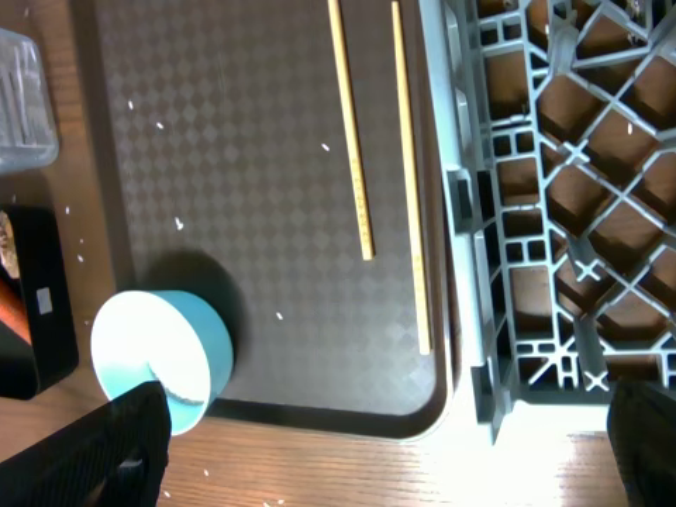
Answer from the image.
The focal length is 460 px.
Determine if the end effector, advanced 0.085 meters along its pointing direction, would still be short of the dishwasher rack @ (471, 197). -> yes
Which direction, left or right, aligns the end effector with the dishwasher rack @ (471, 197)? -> right
